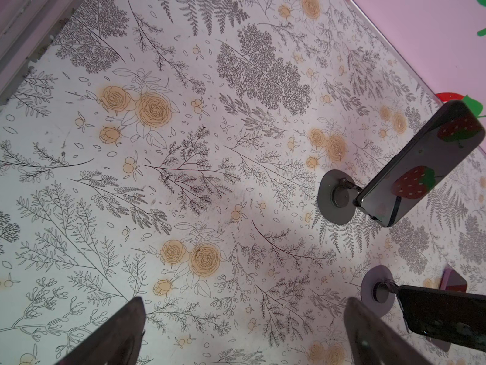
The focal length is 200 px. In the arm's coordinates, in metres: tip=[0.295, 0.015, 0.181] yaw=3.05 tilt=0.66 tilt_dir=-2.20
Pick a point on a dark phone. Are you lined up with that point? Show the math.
Dark phone: pixel (484, 316)
Spot straight below the gripper: (197, 244)
Offset right in the picture ≈ 0.309 m
Offset up in the picture ≈ -0.076 m
Picture right, in the arm's axes = (cos(yaw), sin(yaw)) = (cos(3.05), sin(3.05)) = (-0.996, 0.091)
Picture up, in the arm's axes = (-sin(yaw), cos(yaw)) = (-0.091, -0.996)
Move = offset right * picture right + offset up * picture up = 0.309 * (-0.996, 0.091) + (-0.076) * (-0.091, -0.996) = (-0.301, 0.104) m
Goal = tip + move = (0.295, 0.015) + (-0.301, 0.104) = (-0.006, 0.119) m
Distance to move = sqrt((-0.301)^2 + 0.104^2) = 0.318 m
Lined up (within 0.02 m)? 0.318 >= 0.02, so no
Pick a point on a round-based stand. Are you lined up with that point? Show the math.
Round-based stand: pixel (336, 198)
Spot straight below the gripper: (197, 244)
Offset right in the picture ≈ 0.210 m
Offset up in the picture ≈ 0.054 m
Picture right, in the arm's axes = (cos(yaw), sin(yaw)) = (cos(3.05), sin(3.05)) = (-0.996, 0.091)
Picture up, in the arm's axes = (-sin(yaw), cos(yaw)) = (-0.091, -0.996)
Move = offset right * picture right + offset up * picture up = 0.210 * (-0.996, 0.091) + 0.054 * (-0.091, -0.996) = (-0.214, -0.035) m
Goal = tip + move = (0.295, 0.015) + (-0.214, -0.035) = (0.081, -0.020) m
Distance to move = sqrt((-0.214)^2 + (-0.035)^2) = 0.217 m
Lined up (within 0.02 m)? 0.217 >= 0.02, so no
